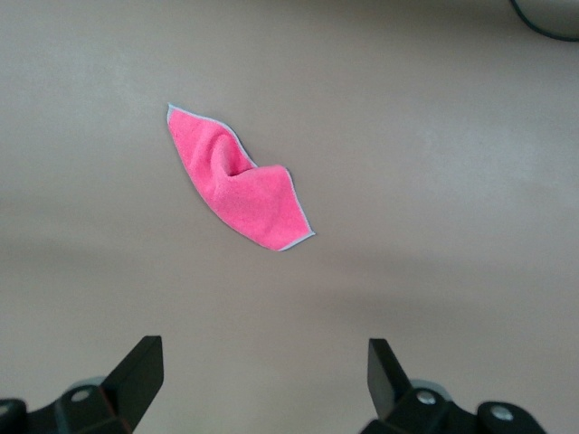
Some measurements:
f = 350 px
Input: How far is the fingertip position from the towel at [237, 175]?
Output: roughly 39.8 cm
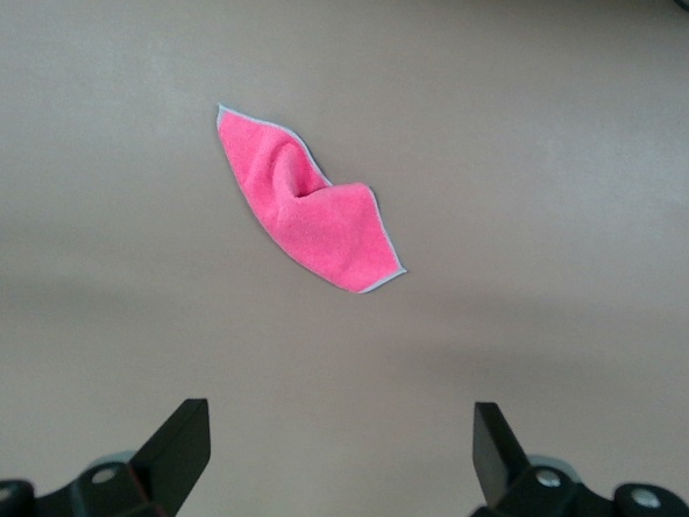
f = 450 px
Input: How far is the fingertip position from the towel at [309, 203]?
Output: roughly 39.4 cm
